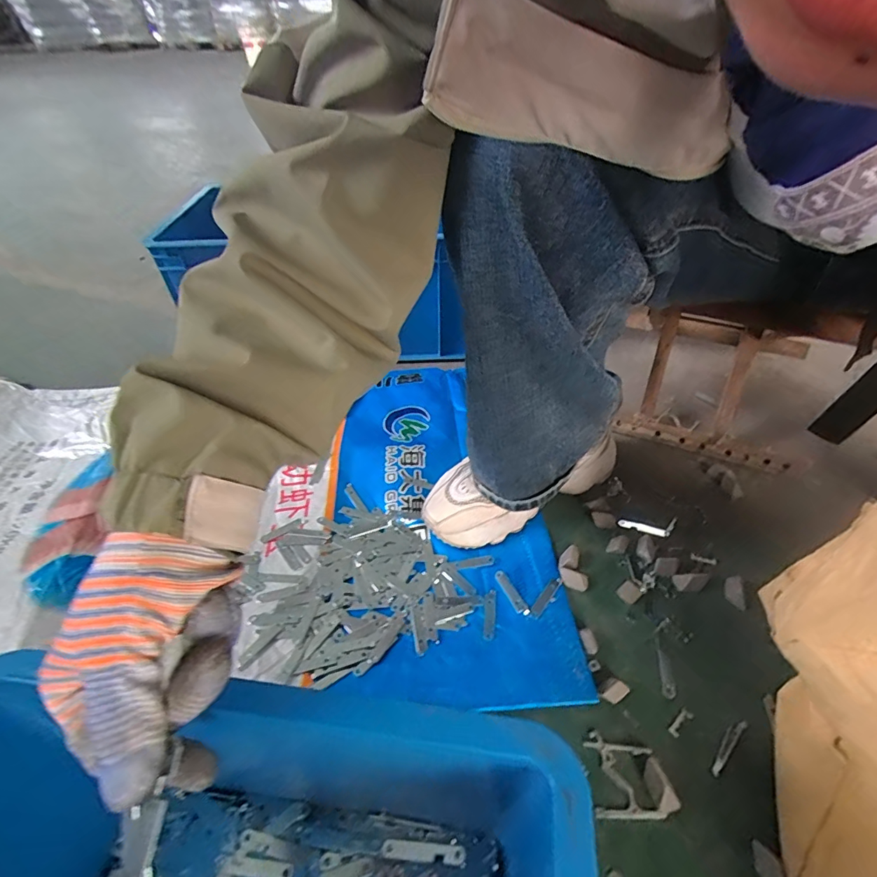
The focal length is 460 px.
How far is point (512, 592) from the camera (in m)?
0.480
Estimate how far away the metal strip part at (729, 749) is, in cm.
38.2
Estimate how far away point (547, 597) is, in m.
0.470
